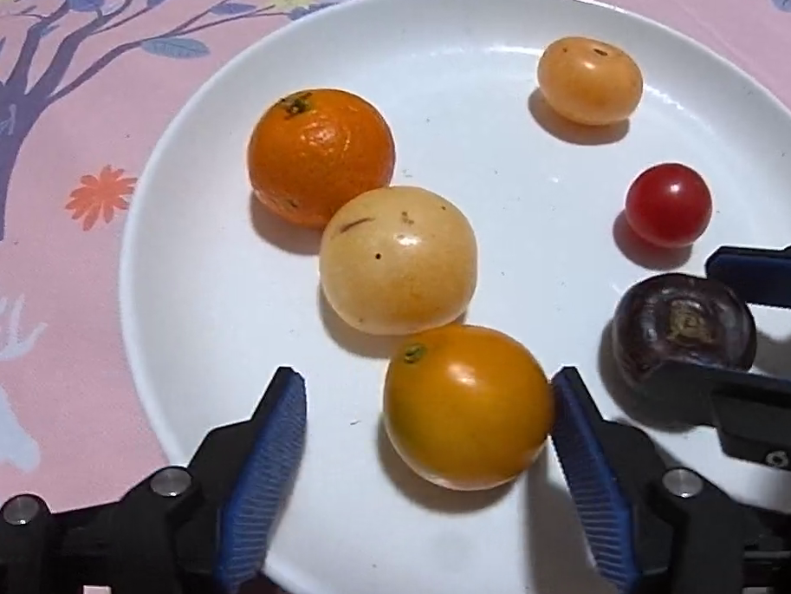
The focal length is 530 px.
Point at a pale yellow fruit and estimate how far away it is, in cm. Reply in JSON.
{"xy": [397, 257], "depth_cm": 13.1}
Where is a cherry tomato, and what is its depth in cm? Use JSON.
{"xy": [666, 203], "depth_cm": 16.0}
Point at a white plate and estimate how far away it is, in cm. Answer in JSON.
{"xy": [488, 582], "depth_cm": 10.4}
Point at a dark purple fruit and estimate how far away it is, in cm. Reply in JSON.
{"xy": [676, 316], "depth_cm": 13.3}
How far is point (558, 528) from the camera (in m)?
0.12
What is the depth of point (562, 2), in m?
0.23
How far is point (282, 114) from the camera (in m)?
0.15
